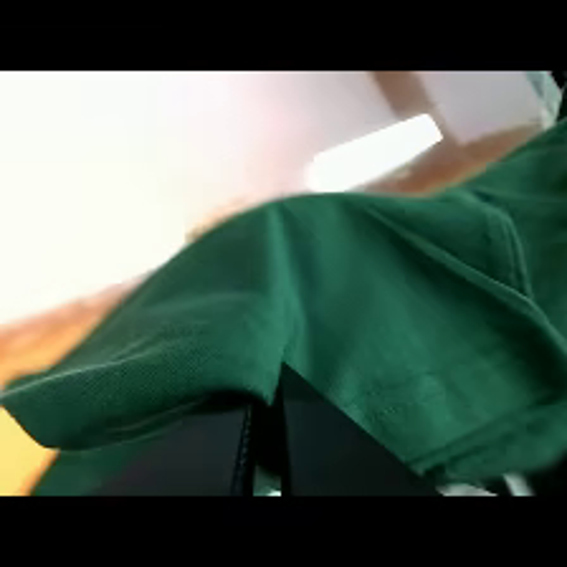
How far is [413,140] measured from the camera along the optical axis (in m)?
0.81

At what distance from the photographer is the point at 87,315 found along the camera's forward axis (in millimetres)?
526

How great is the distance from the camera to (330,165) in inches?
28.32

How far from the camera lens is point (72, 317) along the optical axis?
20.46 inches

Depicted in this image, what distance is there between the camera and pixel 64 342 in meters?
0.51
